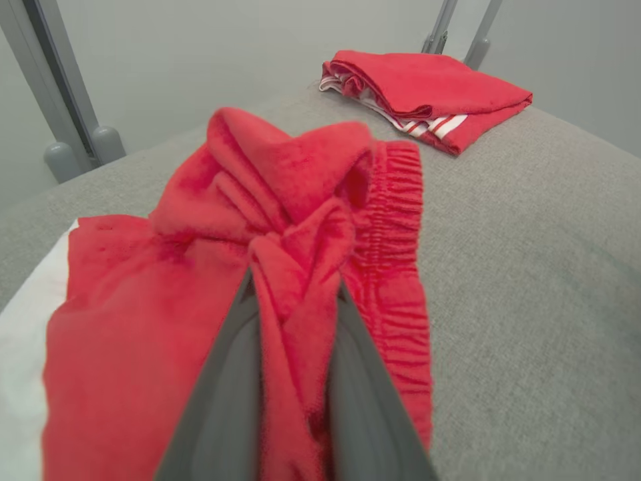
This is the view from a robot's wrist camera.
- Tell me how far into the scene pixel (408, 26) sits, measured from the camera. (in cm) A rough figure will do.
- 89 centimeters
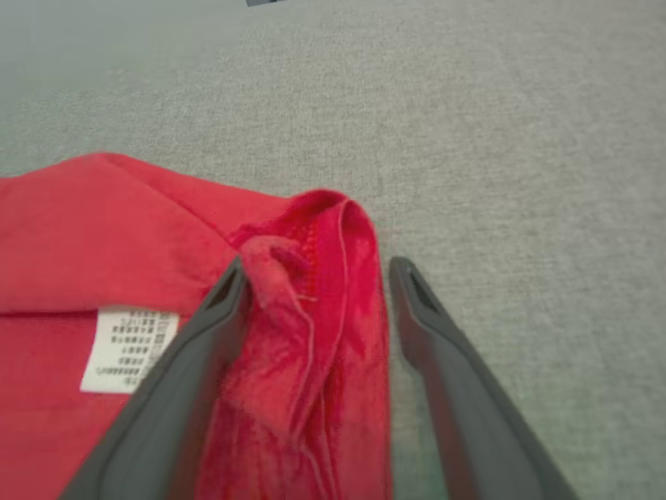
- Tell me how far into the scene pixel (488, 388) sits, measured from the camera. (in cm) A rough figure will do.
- 7 centimeters
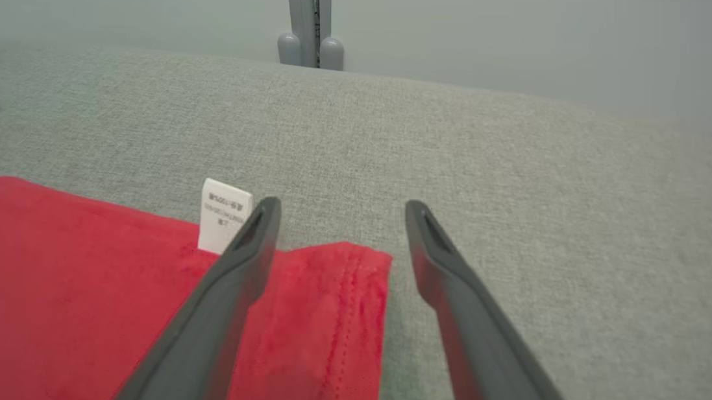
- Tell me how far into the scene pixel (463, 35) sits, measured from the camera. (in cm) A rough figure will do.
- 45 centimeters
